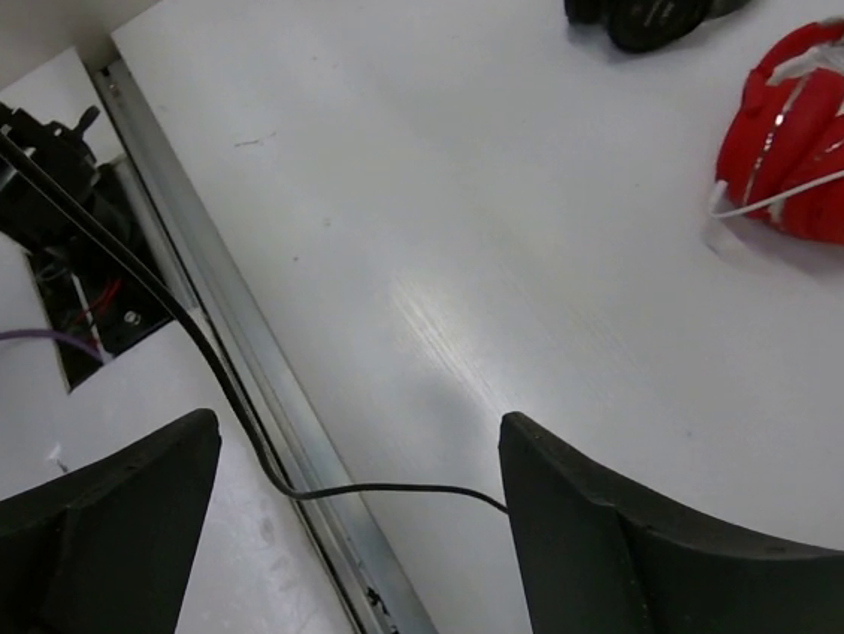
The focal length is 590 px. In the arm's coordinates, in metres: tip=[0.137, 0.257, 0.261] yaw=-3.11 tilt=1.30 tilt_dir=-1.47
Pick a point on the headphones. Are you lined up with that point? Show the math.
Headphones: at (782, 150)
Going straight down, the gripper lands at: (468, 532)
Error right in the picture ≈ 0.202 m
Error up in the picture ≈ 0.201 m
Picture right, in the arm's axes = (cos(yaw), sin(yaw)) = (cos(-3.11), sin(-3.11)) = (-1.000, -0.032)
Picture up, in the arm's axes = (-sin(yaw), cos(yaw)) = (0.032, -1.000)
Move = error right × picture right + error up × picture up = 0.202 × (-1.000, -0.032) + 0.201 × (0.032, -1.000) = (-0.196, -0.207) m
New position = tip + move = (0.137, 0.257) + (-0.196, -0.207) = (-0.059, 0.050) m
Distance to move = √((-0.196)² + (-0.207)²) = 0.285 m
Lined up (within 0.02 m)? 0.285 ≥ 0.02, so no
